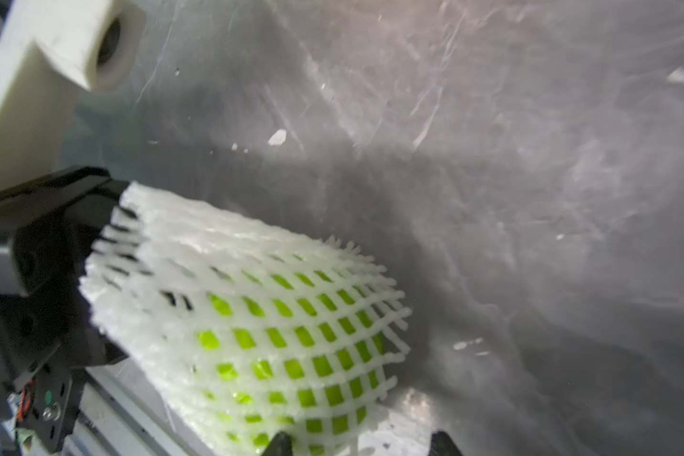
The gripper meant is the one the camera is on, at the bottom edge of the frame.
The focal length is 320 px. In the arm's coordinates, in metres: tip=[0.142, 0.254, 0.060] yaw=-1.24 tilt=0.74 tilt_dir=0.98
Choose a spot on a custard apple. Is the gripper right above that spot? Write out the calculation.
Custard apple: at (247, 338)
Spot straight below the gripper: (411, 401)
Error right in the picture ≈ -0.024 m
Error up in the picture ≈ 0.031 m
Picture right, in the arm's axes = (cos(yaw), sin(yaw)) = (cos(-1.24), sin(-1.24)) = (0.325, -0.946)
Picture up, in the arm's axes = (-sin(yaw), cos(yaw)) = (0.946, 0.325)
Move = error right · picture right + error up · picture up = -0.024 · (0.325, -0.946) + 0.031 · (0.946, 0.325) = (0.022, 0.033) m
New position = tip + move = (0.142, 0.254) + (0.022, 0.033) = (0.164, 0.287) m
Length of the move = √(0.022² + 0.033²) = 0.040 m
Lined up (within 0.02 m)? 0.040 ≥ 0.02, so no
